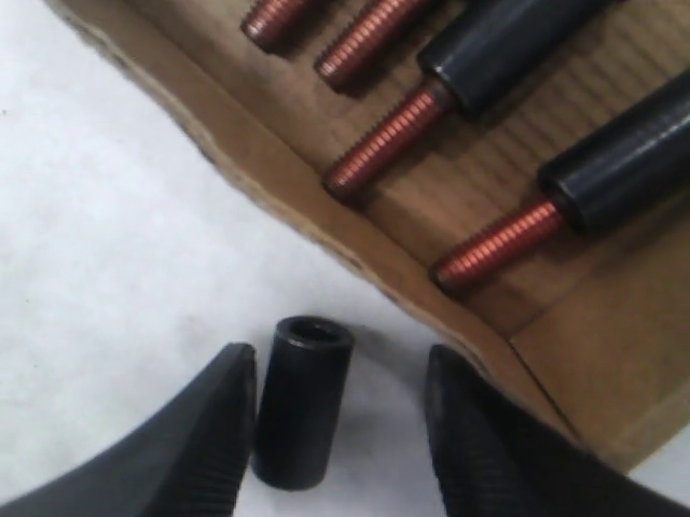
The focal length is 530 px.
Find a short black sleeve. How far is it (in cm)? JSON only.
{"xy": [300, 400], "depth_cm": 11.4}
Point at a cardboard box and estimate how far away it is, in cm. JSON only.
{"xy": [325, 242], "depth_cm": 9.0}
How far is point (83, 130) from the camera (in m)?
0.123
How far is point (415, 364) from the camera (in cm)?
12.8
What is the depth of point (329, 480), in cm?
13.5
